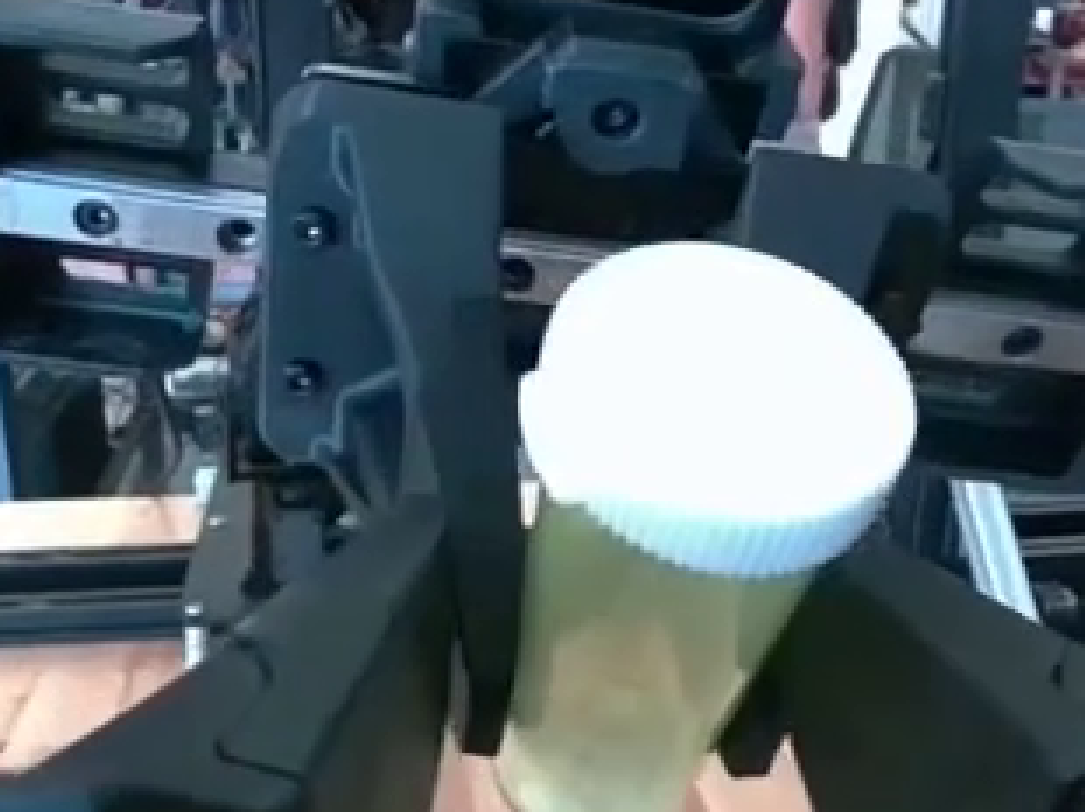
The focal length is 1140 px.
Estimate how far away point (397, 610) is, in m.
0.08
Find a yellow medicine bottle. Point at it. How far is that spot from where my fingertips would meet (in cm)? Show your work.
Where the fingertips would meet: pixel (630, 554), depth: about 11.0 cm
Yellow medicine bottle: pixel (715, 397), depth: about 8.3 cm
Ahead = object depth - fingertip depth = 8.3 - 11.0 = -2.7 cm
Right of the fingertips: about 0.4 cm
Down from the fingertips: about -1.6 cm
Straight-line distance = sqrt(ahead^2 + right^2 + down^2) = sqrt((-2.7)^2 + 0.4^2 + (-1.6)^2) = 3.2 cm
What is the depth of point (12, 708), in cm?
54.0
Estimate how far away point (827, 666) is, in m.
0.09
